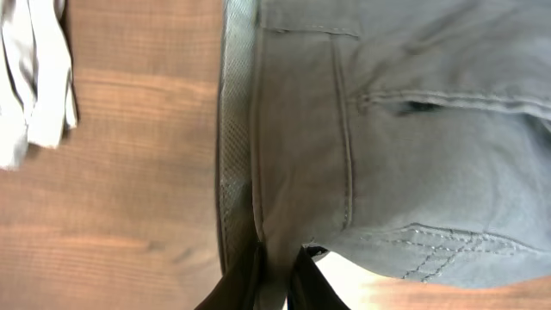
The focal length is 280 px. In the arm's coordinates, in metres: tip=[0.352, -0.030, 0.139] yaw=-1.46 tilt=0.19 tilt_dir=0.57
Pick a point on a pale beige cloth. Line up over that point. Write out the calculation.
Pale beige cloth: pixel (37, 98)
Where the gripper would land: (290, 146)
Offset right in the picture: about -0.203 m
Offset up in the picture: about 0.038 m
Picture right, in the arm's axes = (cos(yaw), sin(yaw)) = (cos(-1.46), sin(-1.46)) = (0.111, -0.994)
Picture up, in the arm's axes = (-sin(yaw), cos(yaw)) = (0.994, 0.111)
Move = offset right * picture right + offset up * picture up = -0.203 * (0.111, -0.994) + 0.038 * (0.994, 0.111) = (0.015, 0.206) m
Target = tip + move = (0.352, -0.030) + (0.015, 0.206) = (0.367, 0.176) m
Length of the move = sqrt(0.015^2 + 0.206^2) = 0.207 m
Lined up already (within 0.02 m)? 0.207 >= 0.02, so no
